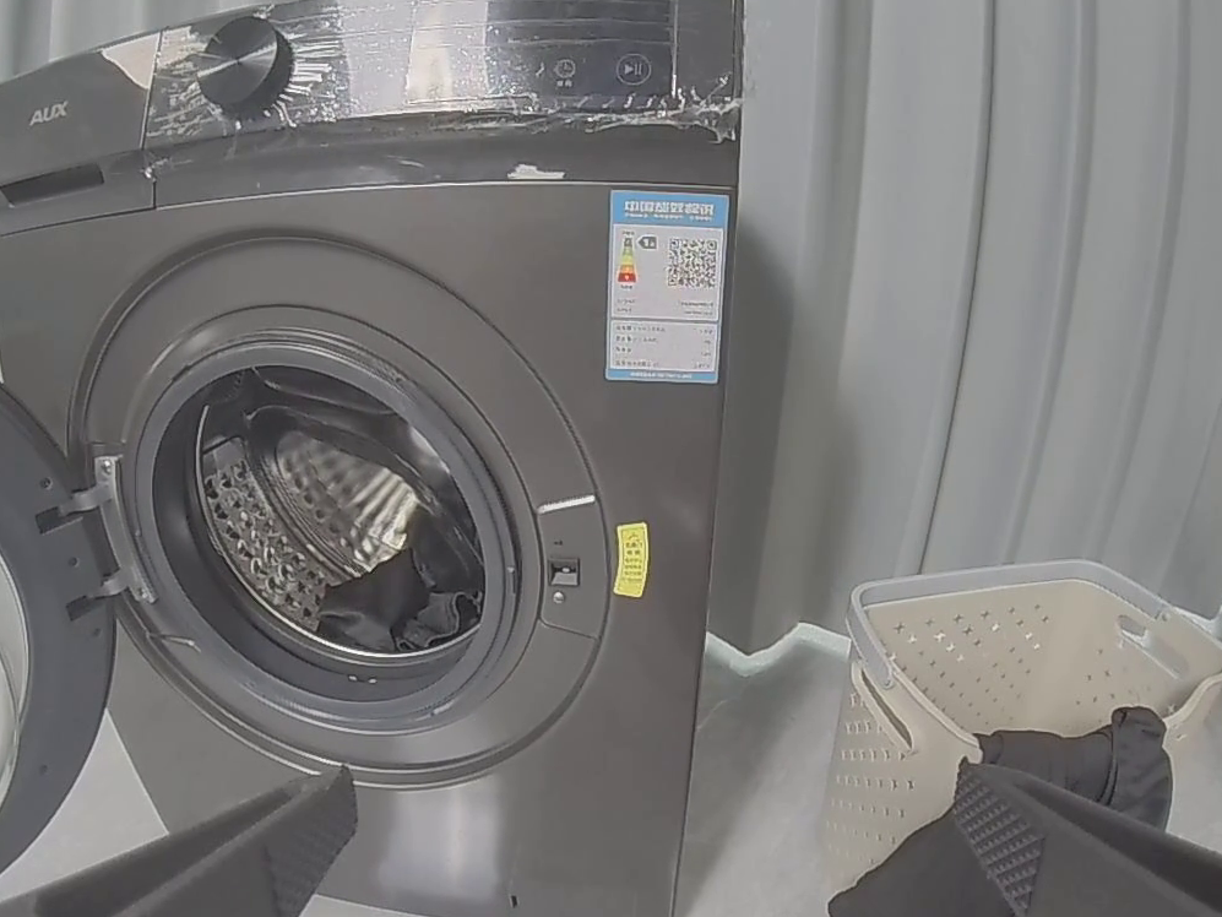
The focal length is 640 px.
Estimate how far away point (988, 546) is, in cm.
102.1
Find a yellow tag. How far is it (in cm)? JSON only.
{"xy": [630, 532], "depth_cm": 41.7}
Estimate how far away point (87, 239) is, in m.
0.358
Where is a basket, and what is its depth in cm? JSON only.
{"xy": [1038, 644], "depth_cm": 71.9}
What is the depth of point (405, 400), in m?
0.394
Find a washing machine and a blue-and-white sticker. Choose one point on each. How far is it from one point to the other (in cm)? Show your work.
Washing machine: pixel (336, 460), depth: about 73.3 cm
Blue-and-white sticker: pixel (662, 232), depth: about 35.3 cm
Difference across the image: about 40.5 cm
Depth difference = 73.3 - 35.3 = 38.0 cm
Straight-line distance = sqrt(difference across the image^2 + depth difference^2) = sqrt(40.5^2 + 38.0^2) = 55.5 cm
